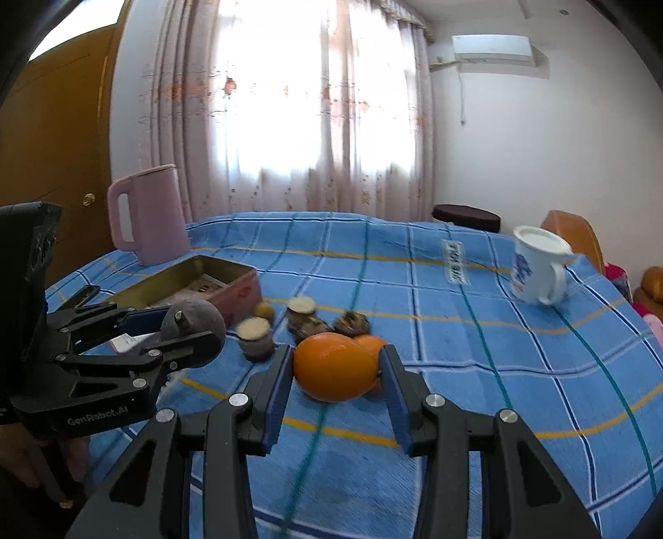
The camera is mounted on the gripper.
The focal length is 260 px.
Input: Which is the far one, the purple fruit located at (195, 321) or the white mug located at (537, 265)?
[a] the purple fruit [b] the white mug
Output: [b] the white mug
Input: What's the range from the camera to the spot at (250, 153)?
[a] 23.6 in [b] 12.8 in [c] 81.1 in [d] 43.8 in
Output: [d] 43.8 in
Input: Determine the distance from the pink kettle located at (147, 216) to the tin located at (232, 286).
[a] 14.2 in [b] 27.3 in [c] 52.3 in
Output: [a] 14.2 in
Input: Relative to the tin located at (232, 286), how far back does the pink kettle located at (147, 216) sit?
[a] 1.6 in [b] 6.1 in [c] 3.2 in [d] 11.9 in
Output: [b] 6.1 in
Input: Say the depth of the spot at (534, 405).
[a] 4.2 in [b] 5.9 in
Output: [b] 5.9 in
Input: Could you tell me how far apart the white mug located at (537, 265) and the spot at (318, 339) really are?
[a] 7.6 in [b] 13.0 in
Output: [b] 13.0 in
